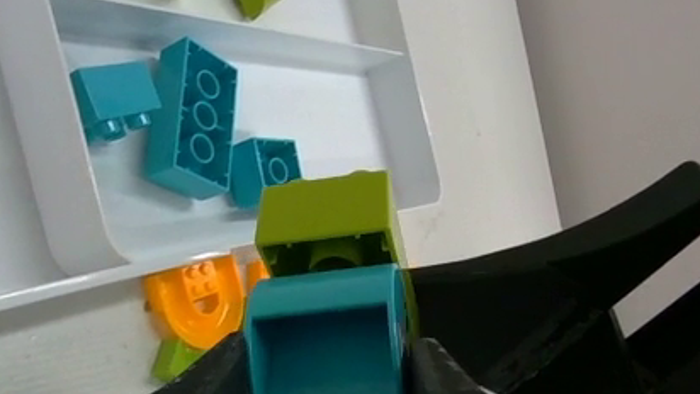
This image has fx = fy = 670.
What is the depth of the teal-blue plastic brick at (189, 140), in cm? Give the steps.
Physical span ~ 6.7 cm
Endpoints: (185, 193), (197, 44)
Span in the image = sqrt((197 - 185)**2 + (193 - 44)**2) = 149 px
Depth = focal length * physical span / span in the image = 670 * 6.7 / 149 = 30.1 cm
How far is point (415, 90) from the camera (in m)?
0.438
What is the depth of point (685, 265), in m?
0.718
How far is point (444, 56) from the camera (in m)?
0.566
